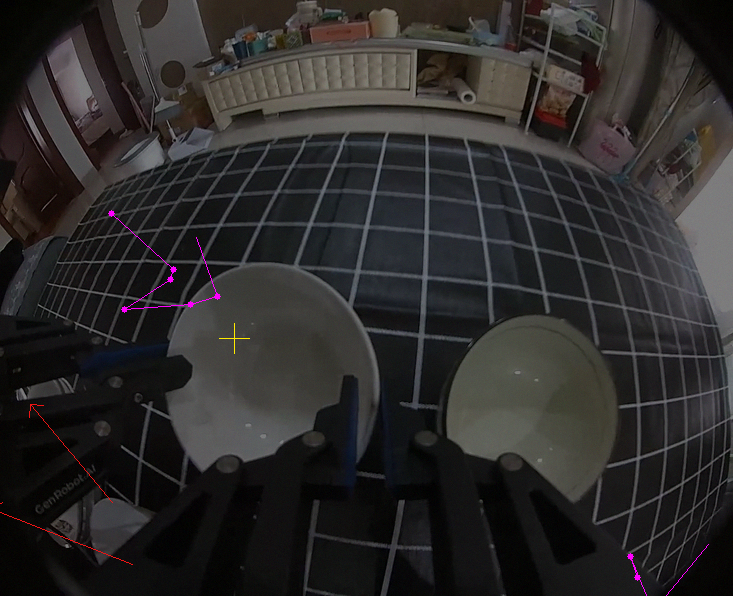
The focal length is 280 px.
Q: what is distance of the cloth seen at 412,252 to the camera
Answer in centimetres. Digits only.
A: 21.4
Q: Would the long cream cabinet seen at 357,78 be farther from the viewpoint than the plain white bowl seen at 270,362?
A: Yes
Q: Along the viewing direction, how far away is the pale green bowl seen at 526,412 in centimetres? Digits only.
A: 14.1
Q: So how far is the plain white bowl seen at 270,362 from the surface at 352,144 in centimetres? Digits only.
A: 26.8
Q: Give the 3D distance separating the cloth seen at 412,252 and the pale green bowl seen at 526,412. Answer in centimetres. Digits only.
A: 14.2
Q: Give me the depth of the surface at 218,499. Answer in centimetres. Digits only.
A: 5.0
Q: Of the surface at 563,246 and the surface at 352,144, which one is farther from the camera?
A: surface at 352,144
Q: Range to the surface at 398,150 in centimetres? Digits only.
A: 28.1
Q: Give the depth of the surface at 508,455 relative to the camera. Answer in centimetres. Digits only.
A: 6.5
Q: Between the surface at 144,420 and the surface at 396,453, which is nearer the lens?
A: surface at 396,453
